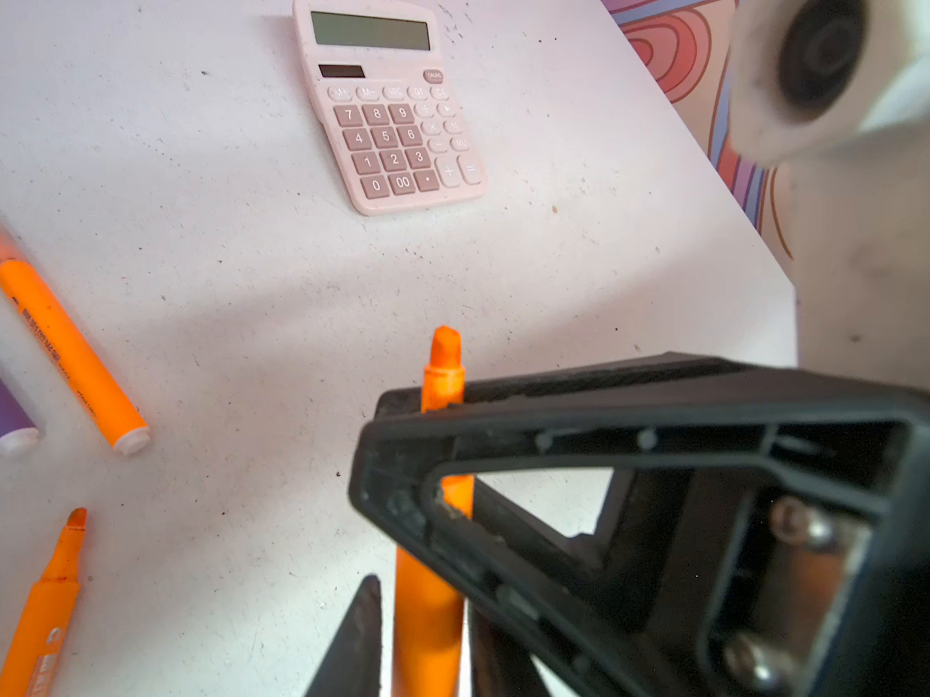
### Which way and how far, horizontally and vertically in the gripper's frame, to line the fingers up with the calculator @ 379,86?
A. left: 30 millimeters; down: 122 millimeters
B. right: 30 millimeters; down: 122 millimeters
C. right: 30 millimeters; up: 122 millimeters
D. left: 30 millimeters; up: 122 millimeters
D

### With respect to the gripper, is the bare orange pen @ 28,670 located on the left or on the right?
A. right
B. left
B

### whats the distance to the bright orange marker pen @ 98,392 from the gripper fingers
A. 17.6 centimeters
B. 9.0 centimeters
A

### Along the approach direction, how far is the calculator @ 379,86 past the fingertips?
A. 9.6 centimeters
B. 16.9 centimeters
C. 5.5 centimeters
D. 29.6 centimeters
D

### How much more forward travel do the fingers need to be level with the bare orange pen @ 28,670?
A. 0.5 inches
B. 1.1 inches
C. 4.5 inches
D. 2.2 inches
B

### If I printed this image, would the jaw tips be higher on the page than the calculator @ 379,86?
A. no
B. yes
A

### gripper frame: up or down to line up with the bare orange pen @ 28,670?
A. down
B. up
A

